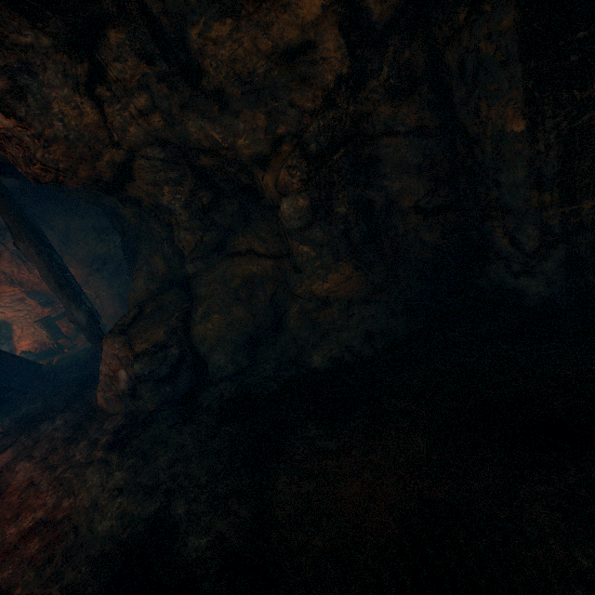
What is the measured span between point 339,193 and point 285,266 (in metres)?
1.23

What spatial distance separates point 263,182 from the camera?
3.77 m

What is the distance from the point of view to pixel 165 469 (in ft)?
10.3

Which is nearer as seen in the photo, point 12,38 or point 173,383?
point 12,38

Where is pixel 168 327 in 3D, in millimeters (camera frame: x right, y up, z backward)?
(-1917, -450, -4430)

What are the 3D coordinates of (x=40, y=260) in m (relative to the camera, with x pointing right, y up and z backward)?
(-4.99, 0.71, -5.78)

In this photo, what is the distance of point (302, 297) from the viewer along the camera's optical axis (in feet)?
12.8

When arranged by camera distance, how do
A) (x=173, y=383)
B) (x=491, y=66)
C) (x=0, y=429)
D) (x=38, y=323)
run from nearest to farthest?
(x=491, y=66) < (x=173, y=383) < (x=0, y=429) < (x=38, y=323)

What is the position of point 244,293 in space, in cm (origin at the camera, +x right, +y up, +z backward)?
(-84, 7, -466)

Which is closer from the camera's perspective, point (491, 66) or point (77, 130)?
point (491, 66)

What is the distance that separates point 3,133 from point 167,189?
1.76m

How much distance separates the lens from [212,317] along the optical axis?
4.44m

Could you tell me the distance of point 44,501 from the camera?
3.40 meters

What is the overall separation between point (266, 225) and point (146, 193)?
1.87m

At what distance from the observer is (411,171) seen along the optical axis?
404 centimetres

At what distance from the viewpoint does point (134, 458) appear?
344cm

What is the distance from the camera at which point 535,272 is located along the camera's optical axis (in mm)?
3246

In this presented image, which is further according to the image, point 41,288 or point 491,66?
point 41,288

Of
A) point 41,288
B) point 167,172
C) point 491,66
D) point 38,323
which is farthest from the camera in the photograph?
point 41,288

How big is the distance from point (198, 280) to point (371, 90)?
3.46 metres

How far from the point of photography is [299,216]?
3.65 m

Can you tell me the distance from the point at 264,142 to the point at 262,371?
9.60 feet
